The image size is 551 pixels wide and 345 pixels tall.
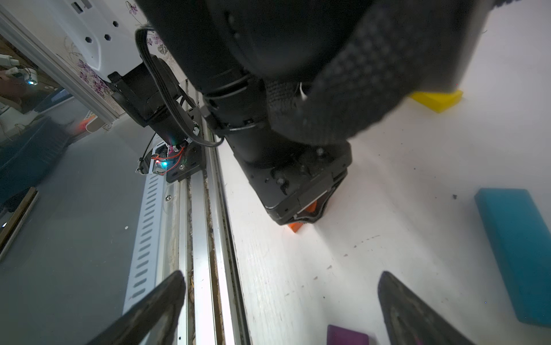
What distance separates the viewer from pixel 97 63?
0.238 m

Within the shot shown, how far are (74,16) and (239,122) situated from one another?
0.858 ft

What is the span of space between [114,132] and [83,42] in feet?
1.280

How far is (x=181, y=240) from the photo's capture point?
25.3 centimetres

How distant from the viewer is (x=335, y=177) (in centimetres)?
13.7

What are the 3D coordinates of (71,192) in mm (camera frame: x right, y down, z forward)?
(-449, 43, 422)

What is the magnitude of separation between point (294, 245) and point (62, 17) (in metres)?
0.341

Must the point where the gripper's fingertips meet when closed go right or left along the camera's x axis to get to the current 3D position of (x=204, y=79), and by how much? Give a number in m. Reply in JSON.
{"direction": "left", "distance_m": 0.034}

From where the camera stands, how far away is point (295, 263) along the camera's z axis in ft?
0.635

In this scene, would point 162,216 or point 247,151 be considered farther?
point 162,216

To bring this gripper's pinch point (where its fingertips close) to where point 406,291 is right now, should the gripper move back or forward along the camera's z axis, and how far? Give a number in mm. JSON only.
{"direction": "back", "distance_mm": 18}

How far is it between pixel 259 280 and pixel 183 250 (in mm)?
112

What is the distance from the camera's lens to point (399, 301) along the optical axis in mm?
77

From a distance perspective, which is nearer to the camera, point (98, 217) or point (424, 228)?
point (424, 228)

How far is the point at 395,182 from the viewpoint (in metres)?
0.208

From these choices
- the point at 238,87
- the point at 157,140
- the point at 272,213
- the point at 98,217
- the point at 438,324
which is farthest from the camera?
the point at 157,140

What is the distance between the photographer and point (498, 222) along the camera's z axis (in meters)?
0.151

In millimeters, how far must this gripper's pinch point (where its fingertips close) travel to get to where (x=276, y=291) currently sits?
106

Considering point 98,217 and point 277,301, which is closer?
point 277,301

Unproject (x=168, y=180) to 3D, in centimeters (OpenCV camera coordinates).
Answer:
(-18.0, 1.4, 32.2)

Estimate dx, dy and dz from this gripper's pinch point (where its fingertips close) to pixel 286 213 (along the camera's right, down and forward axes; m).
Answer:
(0.005, -0.026, 0.025)

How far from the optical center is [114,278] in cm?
25.1

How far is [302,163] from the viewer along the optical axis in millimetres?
125

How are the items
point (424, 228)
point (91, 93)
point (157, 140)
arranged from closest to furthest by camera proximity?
1. point (424, 228)
2. point (157, 140)
3. point (91, 93)

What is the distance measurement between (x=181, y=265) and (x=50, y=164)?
1.911ft

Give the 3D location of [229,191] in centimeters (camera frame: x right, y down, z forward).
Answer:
(-6.7, 2.7, 27.7)
